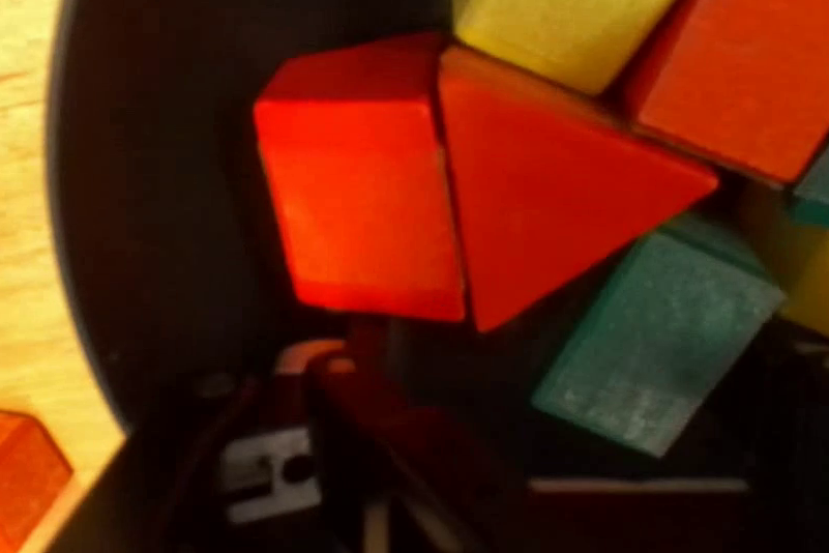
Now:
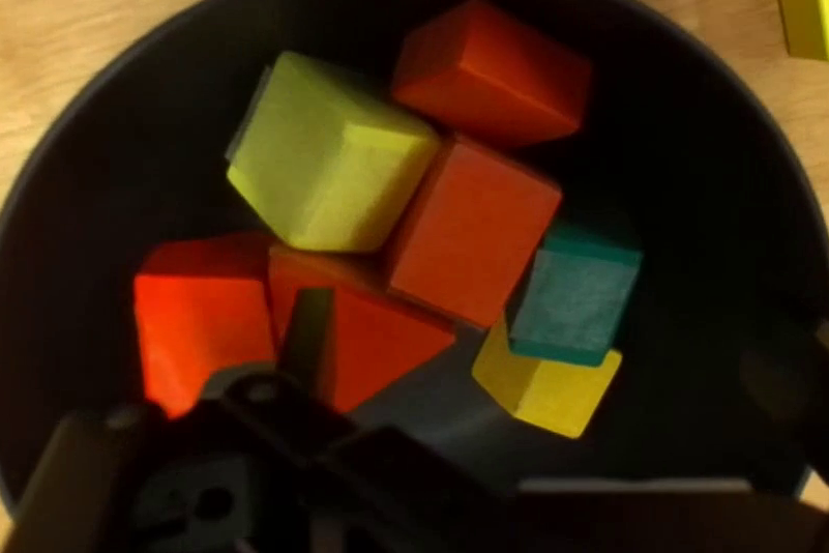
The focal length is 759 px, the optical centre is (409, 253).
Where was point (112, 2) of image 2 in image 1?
out of view
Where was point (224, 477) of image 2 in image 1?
on the gripper
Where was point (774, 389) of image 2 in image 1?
on the gripper
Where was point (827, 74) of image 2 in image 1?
out of view
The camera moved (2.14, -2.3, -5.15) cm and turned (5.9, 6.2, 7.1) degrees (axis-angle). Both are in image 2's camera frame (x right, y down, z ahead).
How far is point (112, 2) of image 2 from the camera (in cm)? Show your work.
Same point in image 1: out of view, so can't triangulate
Depth ≈ 18.7 cm
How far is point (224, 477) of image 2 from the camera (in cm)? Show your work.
Same point in image 1: it moves with the camera, so can't triangulate
Depth ≈ 11.2 cm
